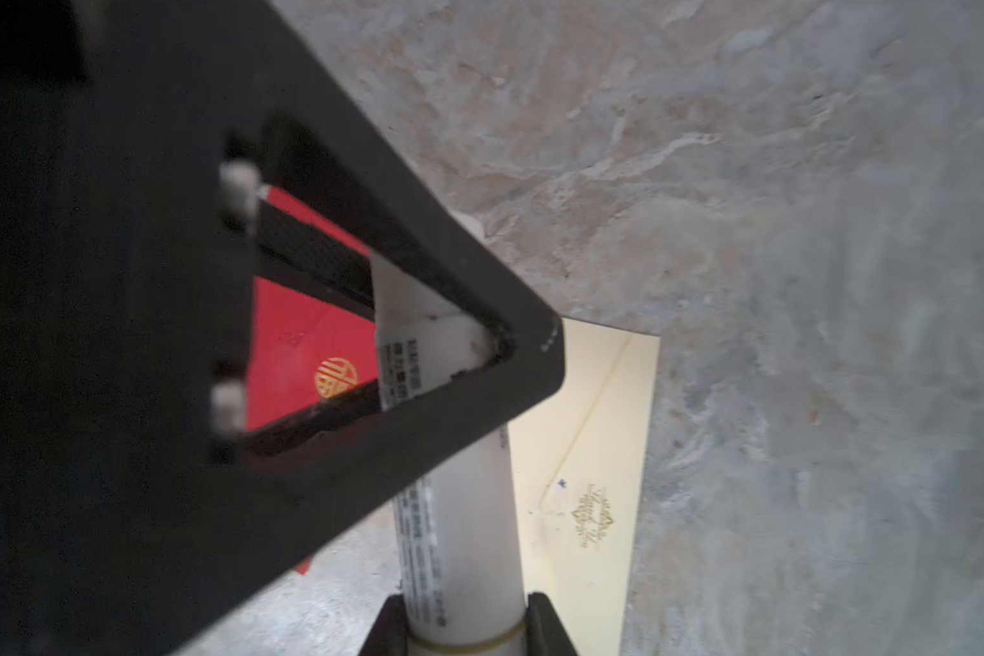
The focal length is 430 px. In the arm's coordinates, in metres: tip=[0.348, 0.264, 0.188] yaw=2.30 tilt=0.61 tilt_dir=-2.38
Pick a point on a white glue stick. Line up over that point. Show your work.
White glue stick: at (455, 511)
Going straight down, the gripper lands at: (452, 619)
Error right in the image ≈ 0.001 m
Error up in the image ≈ 0.023 m
Image right, in the arm's axes = (cos(yaw), sin(yaw)) = (cos(2.30), sin(2.30)) = (-0.666, 0.746)
Image up, in the arm's axes = (-sin(yaw), cos(yaw)) = (-0.746, -0.666)
Move = error right × image right + error up × image up = 0.001 × (-0.666, 0.746) + 0.023 × (-0.746, -0.666) = (-0.018, -0.015) m
Target = tip + move = (0.348, 0.264) + (-0.018, -0.015) = (0.330, 0.249) m
Length of the move = √((-0.018)² + (-0.015)²) = 0.023 m
Lined up before moving (within 0.02 m)? 0.023 ≥ 0.02, so no
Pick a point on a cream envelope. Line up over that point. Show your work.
Cream envelope: at (579, 439)
Going straight down, the gripper lands at: (452, 619)
Error right in the image ≈ 0.074 m
Error up in the image ≈ 0.035 m
Image right, in the arm's axes = (cos(yaw), sin(yaw)) = (cos(2.30), sin(2.30)) = (-0.666, 0.746)
Image up, in the arm's axes = (-sin(yaw), cos(yaw)) = (-0.746, -0.666)
Move = error right × image right + error up × image up = 0.074 × (-0.666, 0.746) + 0.035 × (-0.746, -0.666) = (-0.075, 0.032) m
Target = tip + move = (0.348, 0.264) + (-0.075, 0.032) = (0.273, 0.296) m
Length of the move = √((-0.075)² + 0.032²) = 0.082 m
Lined up before moving (within 0.02 m)? 0.082 ≥ 0.02, so no
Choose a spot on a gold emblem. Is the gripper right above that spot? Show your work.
Gold emblem: at (591, 514)
Going straight down, the gripper lands at: (452, 619)
Error right in the image ≈ 0.080 m
Error up in the image ≈ -0.006 m, after correcting for the viewing angle (in raw pixels, the point is above the landing spot)
Image right, in the arm's axes = (cos(yaw), sin(yaw)) = (cos(2.30), sin(2.30)) = (-0.666, 0.746)
Image up, in the arm's axes = (-sin(yaw), cos(yaw)) = (-0.746, -0.666)
Move = error right × image right + error up × image up = 0.080 × (-0.666, 0.746) + (-0.006) × (-0.746, -0.666) = (-0.049, 0.064) m
Target = tip + move = (0.348, 0.264) + (-0.049, 0.064) = (0.299, 0.328) m
Length of the move = √((-0.049)² + 0.064²) = 0.081 m
Lined up (within 0.02 m)? 0.081 ≥ 0.02, so no
